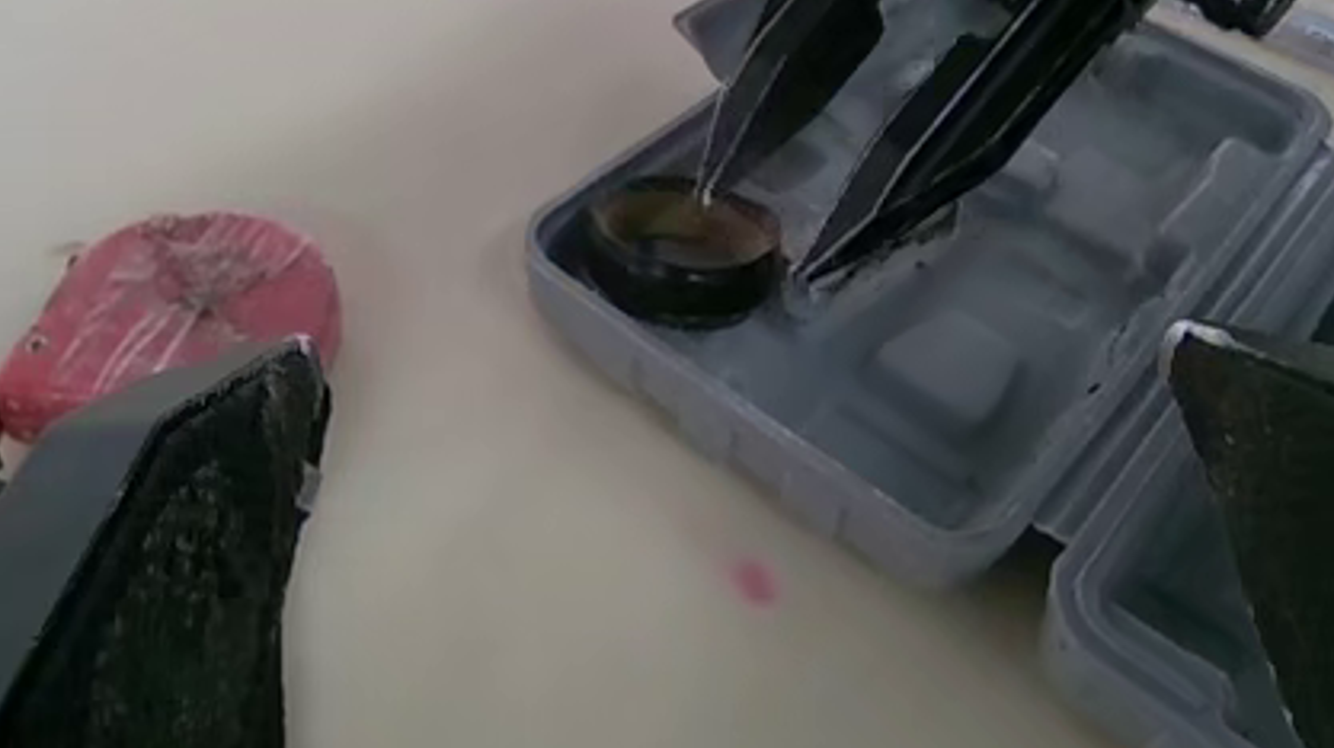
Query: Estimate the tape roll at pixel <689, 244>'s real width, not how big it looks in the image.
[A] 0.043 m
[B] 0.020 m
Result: A
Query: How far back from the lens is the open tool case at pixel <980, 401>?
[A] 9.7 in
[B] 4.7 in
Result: A
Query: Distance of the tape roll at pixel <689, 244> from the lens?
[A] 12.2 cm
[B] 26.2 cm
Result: B
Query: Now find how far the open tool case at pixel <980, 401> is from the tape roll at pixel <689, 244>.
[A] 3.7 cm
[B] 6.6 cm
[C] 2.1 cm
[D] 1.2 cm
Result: B
